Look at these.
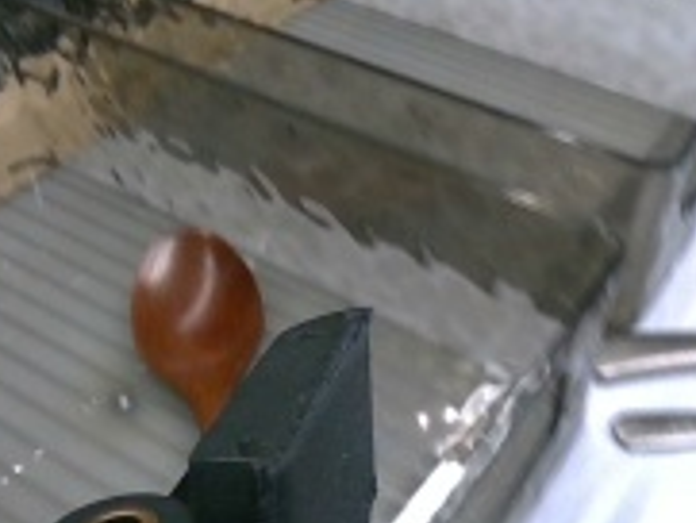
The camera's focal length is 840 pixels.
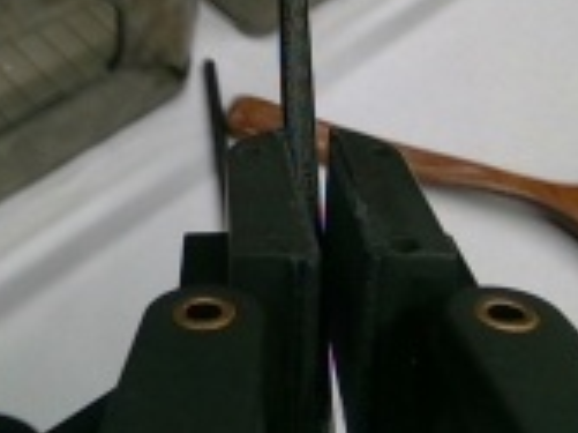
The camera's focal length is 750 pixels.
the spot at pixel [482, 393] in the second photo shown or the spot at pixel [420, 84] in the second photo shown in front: The spot at pixel [482, 393] in the second photo shown
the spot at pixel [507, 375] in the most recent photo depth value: 6.6 centimeters
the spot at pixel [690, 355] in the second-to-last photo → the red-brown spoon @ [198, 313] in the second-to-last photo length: 16.5 centimeters
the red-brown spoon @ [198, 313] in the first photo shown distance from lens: 27.7 centimeters
